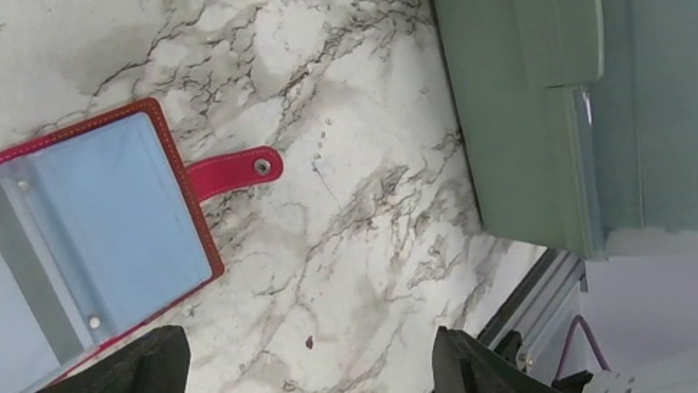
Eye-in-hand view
From the hand's current position, the wallet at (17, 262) is to the left.
The red card holder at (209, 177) lies roughly 19.3 centimetres from the fingertips.
